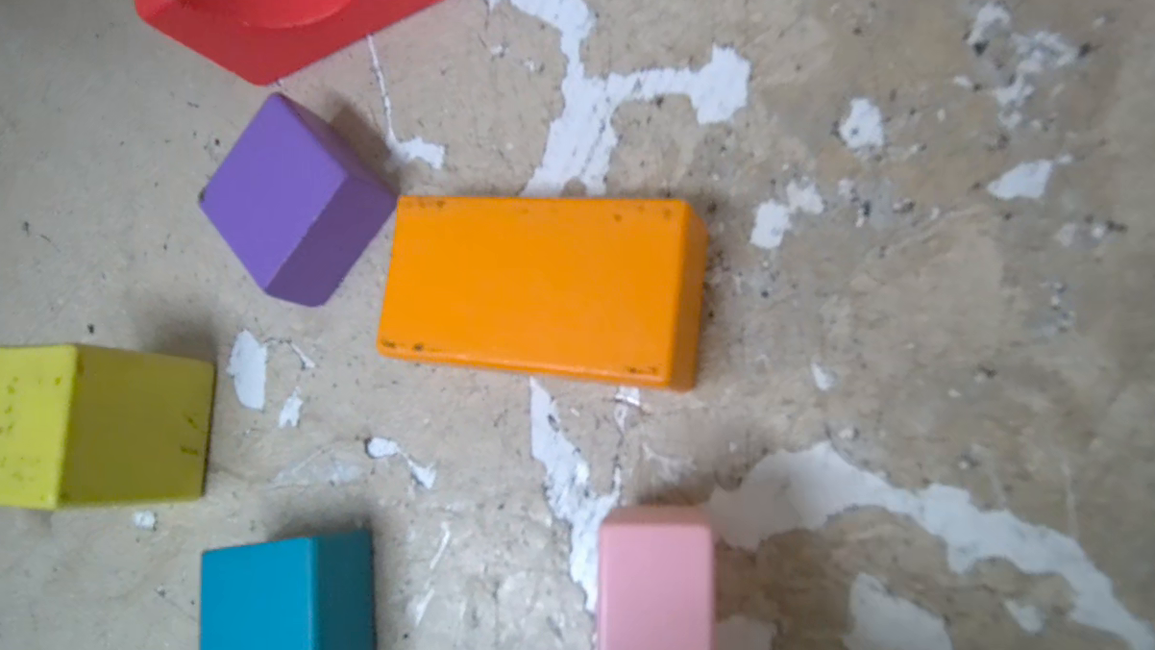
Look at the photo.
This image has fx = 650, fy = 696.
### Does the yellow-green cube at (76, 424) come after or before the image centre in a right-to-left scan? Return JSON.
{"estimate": "after"}

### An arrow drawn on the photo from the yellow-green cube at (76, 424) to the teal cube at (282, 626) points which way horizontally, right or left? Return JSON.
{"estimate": "right"}

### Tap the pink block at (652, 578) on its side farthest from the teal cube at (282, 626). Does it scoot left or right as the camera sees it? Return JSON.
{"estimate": "left"}

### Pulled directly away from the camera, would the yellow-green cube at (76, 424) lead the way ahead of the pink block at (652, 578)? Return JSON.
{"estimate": "yes"}

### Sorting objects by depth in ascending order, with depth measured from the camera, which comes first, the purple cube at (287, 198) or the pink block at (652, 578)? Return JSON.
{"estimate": "the pink block"}

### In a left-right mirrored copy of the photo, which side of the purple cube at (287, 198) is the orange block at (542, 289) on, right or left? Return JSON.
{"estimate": "left"}

